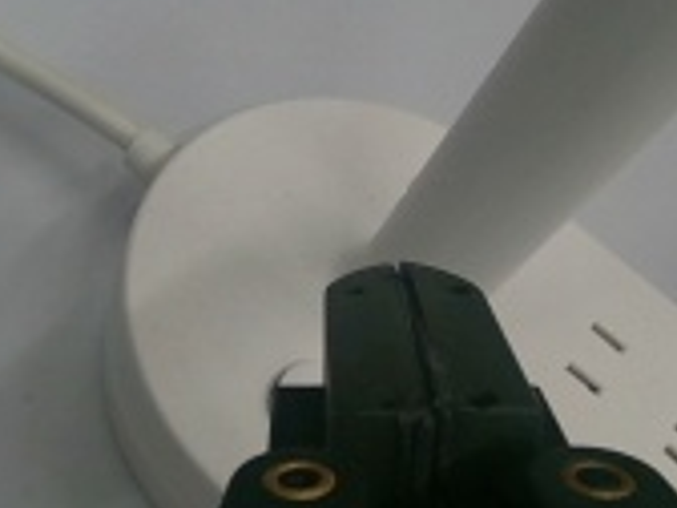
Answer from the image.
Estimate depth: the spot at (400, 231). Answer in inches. 5.3 in
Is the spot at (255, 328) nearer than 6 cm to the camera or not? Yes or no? no
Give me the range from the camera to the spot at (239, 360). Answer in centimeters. 14.7 cm
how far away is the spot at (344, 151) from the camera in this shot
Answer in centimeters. 17.9 cm
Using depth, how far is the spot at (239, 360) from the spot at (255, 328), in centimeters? 0.7 cm
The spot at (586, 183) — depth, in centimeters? 11.9 cm
